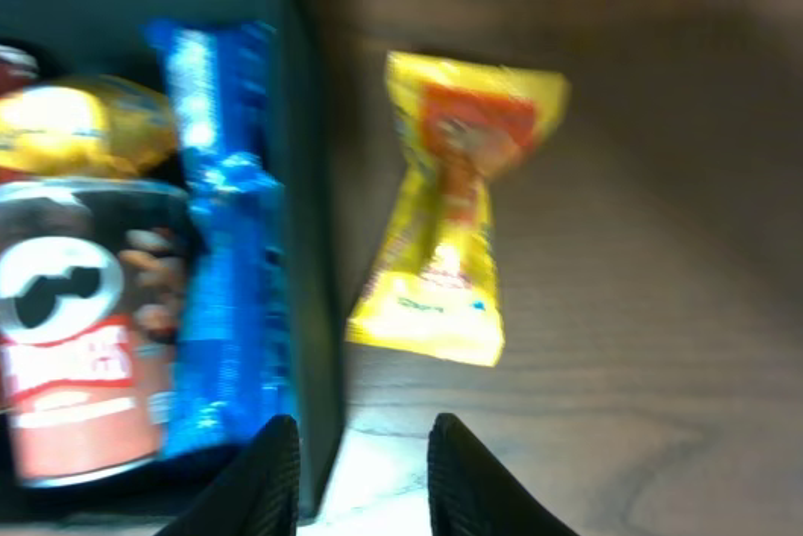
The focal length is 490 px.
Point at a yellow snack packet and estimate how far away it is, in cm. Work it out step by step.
Pixel: (454, 205)
Opposite edges: (436, 357), (479, 64)
Span in pixels = √((479 - 436)² + (357 - 64)²) = 296 px
True span ≈ 11.7 cm
Distance from the camera = focal length · true span / span in pixels = 490 · 11.7 / 296 = 19.4 cm
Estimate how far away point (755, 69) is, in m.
0.21
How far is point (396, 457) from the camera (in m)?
0.22
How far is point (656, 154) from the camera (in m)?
0.21
